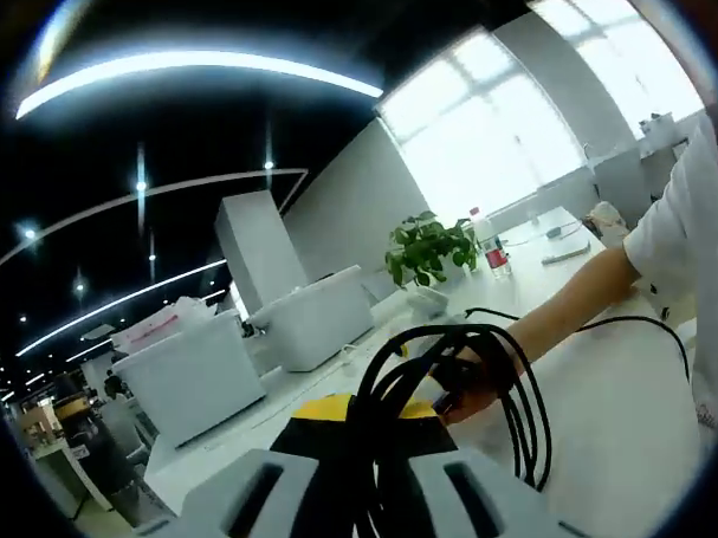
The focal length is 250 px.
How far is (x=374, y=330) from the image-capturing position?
89.2 cm

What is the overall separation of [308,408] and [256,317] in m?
0.746

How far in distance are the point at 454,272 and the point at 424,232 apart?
8.75 inches

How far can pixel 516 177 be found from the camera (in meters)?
1.908

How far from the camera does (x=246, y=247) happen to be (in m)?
2.845

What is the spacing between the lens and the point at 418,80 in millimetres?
2174

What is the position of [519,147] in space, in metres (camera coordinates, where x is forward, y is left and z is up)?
(1.782, -1.506, 1.158)

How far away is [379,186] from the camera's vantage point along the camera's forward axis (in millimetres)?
2969

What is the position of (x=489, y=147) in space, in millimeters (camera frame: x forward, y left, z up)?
(1986, -1264, 1198)

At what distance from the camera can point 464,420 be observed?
8.97 inches

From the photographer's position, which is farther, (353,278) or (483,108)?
(483,108)

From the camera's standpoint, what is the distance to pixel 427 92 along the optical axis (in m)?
2.169

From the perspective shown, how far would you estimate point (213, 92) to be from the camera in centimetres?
153.2

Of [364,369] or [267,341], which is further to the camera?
[267,341]

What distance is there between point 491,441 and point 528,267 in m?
0.595

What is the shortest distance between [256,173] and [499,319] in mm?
3222

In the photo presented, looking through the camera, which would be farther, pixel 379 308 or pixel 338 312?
pixel 379 308
